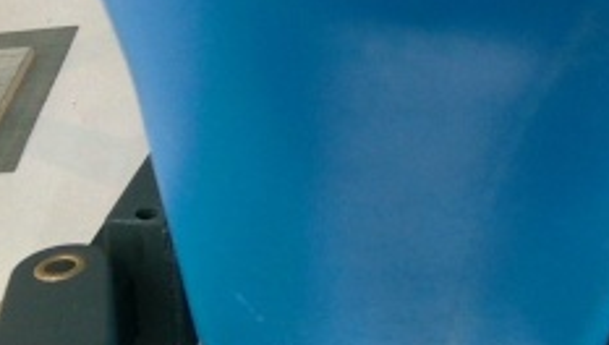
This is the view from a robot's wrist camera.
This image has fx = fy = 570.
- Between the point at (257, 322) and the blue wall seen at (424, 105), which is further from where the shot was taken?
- The point at (257, 322), it's more distant.
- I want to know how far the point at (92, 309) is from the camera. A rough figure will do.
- Roughly 0.07 m.
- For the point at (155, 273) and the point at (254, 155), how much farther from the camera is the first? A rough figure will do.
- About 0.03 m further away.
